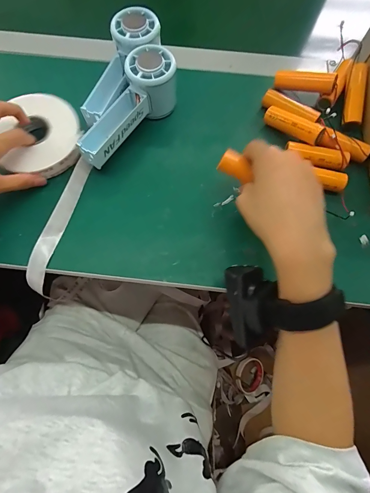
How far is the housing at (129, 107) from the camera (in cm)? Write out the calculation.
Opposite edges: (167, 49), (98, 169)
Physical span ≈ 16.2 cm
Apparent span = √((167 - 98)² + (169 - 49)²) = 138 px
Focal length ≈ 280 px
Distance = focal length · physical span / apparent span = 280 · 16.2 / 138 = 32.9 cm
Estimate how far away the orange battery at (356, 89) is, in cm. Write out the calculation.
Opposite edges: (358, 62), (351, 123)
Physical span ≈ 7.6 cm
Apparent span = √((358 - 351)² + (123 - 62)²) = 61 px
Distance = focal length · physical span / apparent span = 280 · 7.6 / 61 = 34.9 cm
